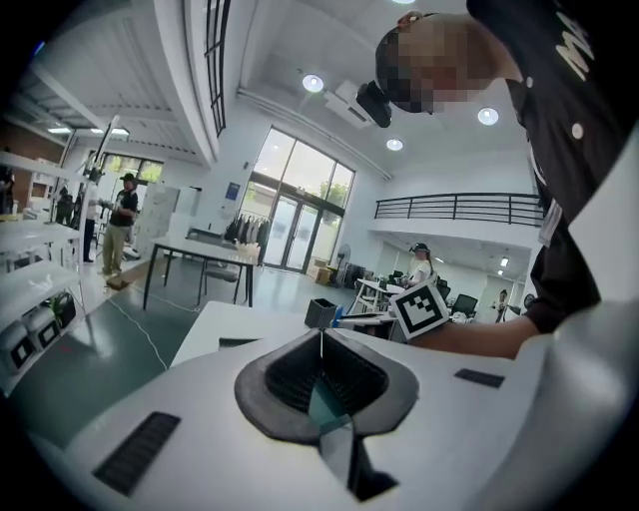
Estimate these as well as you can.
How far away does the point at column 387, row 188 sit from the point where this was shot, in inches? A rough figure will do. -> ~218 in.
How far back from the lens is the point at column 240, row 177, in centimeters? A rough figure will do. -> ~358 cm.
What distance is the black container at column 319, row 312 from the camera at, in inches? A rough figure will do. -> ~23 in.
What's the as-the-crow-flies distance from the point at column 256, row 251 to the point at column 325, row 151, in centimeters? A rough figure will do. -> ~409 cm.
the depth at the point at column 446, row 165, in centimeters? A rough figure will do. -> ~366 cm.
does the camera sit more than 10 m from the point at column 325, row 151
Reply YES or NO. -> NO.
